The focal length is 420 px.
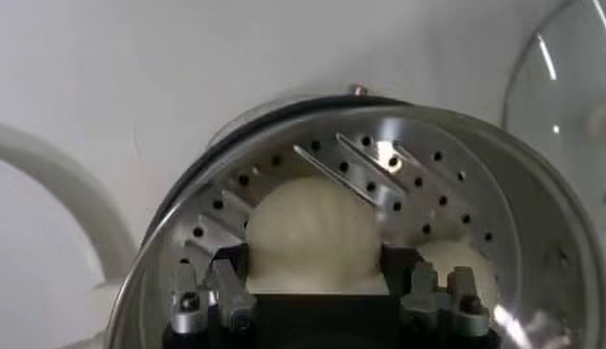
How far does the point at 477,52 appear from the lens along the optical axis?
43.5 centimetres

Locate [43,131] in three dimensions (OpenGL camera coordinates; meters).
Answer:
(-0.236, 0.039, -0.376)

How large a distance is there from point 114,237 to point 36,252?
0.225 feet

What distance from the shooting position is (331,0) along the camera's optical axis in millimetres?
397

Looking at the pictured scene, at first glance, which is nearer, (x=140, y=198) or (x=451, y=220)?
(x=451, y=220)

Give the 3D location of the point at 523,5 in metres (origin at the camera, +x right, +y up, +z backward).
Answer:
(0.229, 0.175, -0.433)

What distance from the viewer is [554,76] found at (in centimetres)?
45.7

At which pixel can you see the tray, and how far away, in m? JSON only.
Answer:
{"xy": [389, 159], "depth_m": 0.294}

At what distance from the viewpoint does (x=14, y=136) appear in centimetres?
37.2

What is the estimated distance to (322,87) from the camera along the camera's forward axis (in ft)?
1.36

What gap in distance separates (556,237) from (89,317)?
0.40 m

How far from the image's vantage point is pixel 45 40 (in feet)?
1.18

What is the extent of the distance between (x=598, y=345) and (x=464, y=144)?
0.15 meters

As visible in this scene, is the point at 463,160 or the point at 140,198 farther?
the point at 140,198

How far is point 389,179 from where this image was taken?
29.6 centimetres

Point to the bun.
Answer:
(313, 234)

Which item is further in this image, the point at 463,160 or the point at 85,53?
the point at 85,53

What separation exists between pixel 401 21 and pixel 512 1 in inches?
4.82

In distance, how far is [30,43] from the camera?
1.173ft
